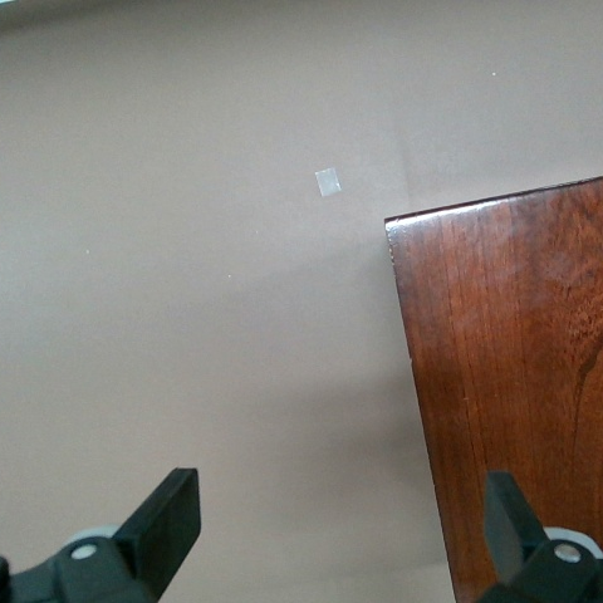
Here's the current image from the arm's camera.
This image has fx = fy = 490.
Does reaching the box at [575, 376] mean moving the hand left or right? right
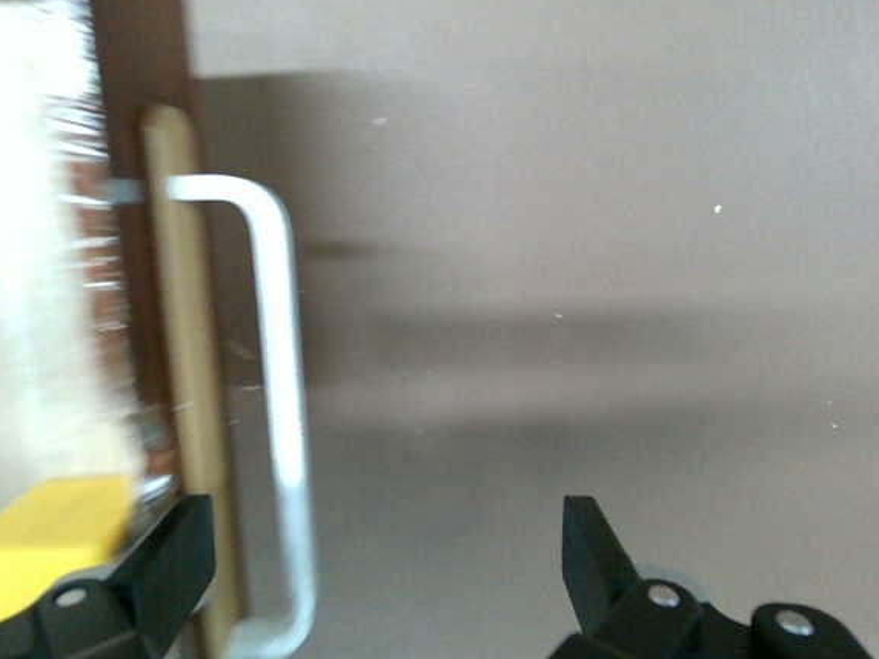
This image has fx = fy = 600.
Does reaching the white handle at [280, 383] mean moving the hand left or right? left
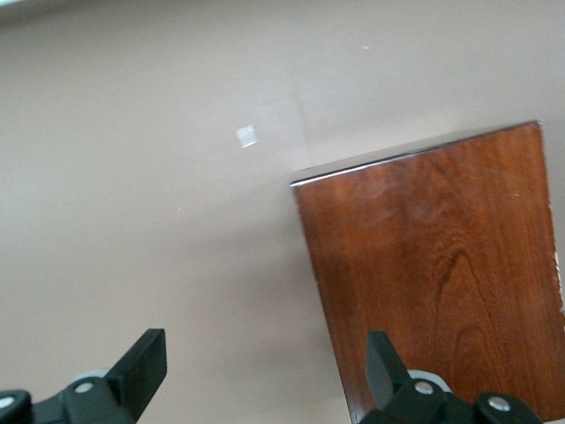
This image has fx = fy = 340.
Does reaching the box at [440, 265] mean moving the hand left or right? right
